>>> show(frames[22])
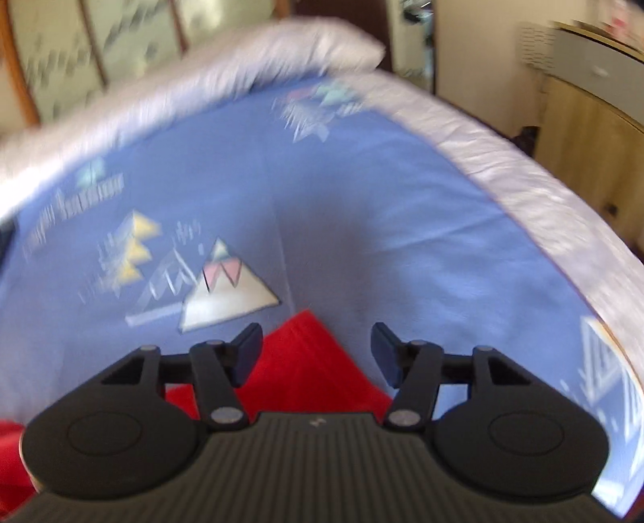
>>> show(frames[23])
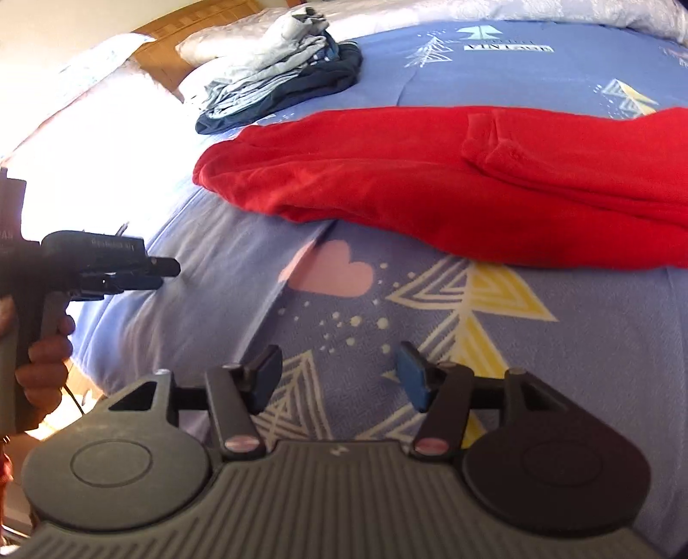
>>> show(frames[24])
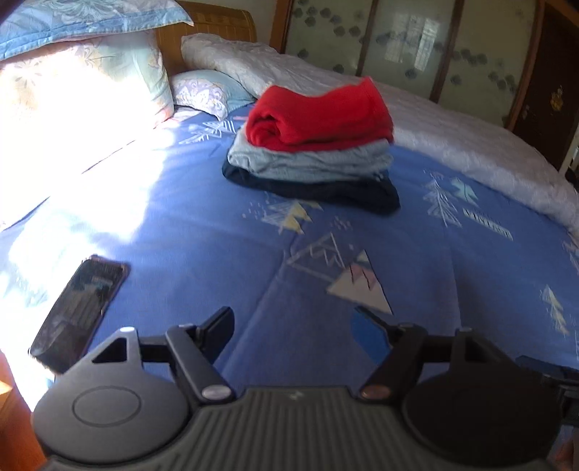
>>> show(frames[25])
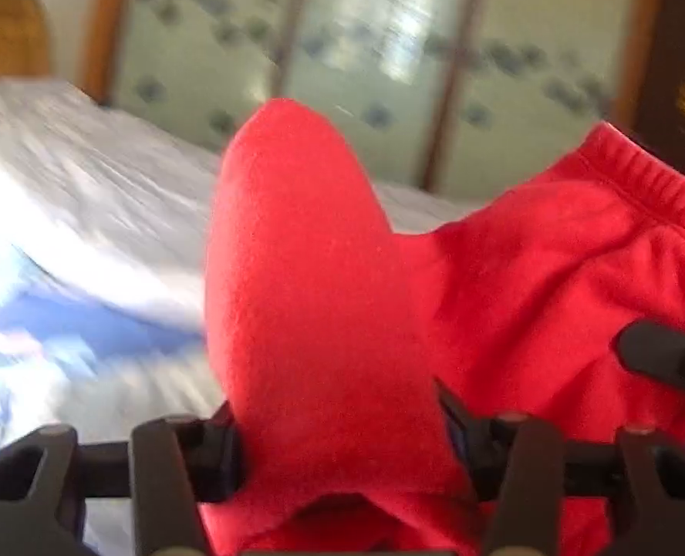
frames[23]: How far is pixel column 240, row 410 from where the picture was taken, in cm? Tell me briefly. About 7.1 cm.
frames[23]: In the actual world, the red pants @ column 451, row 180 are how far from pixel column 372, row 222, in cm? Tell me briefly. approx 6.8 cm
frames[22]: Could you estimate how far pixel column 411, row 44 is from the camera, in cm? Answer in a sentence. It's about 199.0 cm away.
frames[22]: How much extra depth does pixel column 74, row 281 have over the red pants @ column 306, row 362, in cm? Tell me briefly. Something like 11.3 cm.
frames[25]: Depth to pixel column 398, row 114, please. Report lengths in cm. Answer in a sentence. Its depth is about 205.2 cm.
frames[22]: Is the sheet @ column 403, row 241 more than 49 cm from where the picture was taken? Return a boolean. false
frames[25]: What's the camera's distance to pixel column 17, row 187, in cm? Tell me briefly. Close to 84.7 cm.
